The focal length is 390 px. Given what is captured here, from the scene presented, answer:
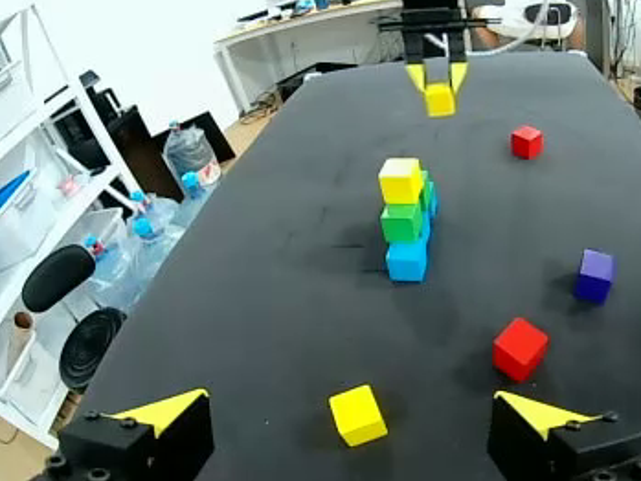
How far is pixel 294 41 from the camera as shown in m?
3.279

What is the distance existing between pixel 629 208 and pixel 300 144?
508mm

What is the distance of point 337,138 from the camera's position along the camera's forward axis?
621 millimetres

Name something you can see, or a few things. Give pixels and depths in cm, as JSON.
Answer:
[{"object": "red cube", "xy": [518, 347], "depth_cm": 23.8}, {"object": "loose yellow cube", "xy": [359, 415], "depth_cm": 24.3}]

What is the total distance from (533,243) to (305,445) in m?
0.280

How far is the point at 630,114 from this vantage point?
45.0 cm

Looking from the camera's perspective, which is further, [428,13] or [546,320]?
[428,13]

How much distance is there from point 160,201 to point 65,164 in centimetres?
79.0

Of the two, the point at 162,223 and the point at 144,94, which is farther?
the point at 144,94

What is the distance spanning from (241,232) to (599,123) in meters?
0.549

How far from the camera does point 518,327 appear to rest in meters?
0.249

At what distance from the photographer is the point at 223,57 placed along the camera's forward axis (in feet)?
9.331

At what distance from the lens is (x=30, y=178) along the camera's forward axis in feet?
3.788

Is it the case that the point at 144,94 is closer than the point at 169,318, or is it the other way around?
the point at 169,318

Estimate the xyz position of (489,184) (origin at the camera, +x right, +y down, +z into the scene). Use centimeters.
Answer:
(19.9, -6.8, 42.4)

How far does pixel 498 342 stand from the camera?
0.248 m

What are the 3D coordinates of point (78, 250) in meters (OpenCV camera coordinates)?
(-0.779, 0.024, 1.066)

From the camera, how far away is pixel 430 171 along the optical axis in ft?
1.566
